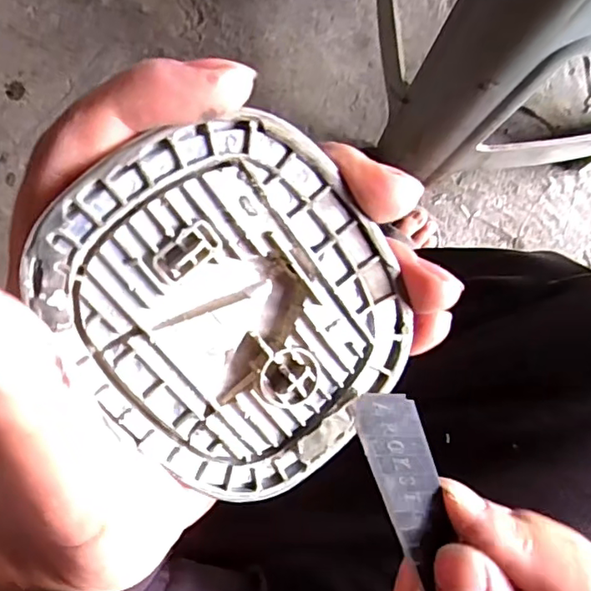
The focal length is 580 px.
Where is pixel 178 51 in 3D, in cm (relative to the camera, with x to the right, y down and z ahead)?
(-18.1, -36.9, 93.4)

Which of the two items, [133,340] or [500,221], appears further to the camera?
[500,221]

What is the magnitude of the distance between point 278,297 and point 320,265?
1.4cm

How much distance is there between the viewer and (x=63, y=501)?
0.122m

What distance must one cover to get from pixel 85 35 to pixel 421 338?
945 millimetres

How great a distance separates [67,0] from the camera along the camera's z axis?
3.048ft

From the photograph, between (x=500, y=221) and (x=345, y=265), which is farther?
(x=500, y=221)

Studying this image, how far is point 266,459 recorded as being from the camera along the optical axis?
0.147 m

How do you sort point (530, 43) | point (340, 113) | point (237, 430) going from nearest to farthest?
point (237, 430) < point (530, 43) < point (340, 113)

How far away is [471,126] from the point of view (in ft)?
2.314

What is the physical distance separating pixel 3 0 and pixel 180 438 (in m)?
1.001

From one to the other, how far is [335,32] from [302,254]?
2.935 feet

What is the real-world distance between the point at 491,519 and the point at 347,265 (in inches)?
3.32

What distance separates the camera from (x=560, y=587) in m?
0.155

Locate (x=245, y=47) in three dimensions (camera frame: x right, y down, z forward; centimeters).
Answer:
(-7.8, -37.6, 94.1)

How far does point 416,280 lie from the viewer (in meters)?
0.147

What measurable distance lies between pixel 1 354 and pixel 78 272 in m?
0.028

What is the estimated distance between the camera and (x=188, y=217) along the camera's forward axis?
0.430 feet

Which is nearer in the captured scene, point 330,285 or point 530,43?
point 330,285

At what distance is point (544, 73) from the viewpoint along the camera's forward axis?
1.890ft

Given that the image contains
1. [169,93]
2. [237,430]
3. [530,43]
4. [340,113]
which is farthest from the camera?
[340,113]

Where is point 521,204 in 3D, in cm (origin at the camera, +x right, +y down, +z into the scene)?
(36.2, -14.3, 96.2)

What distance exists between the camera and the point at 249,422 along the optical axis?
144 mm
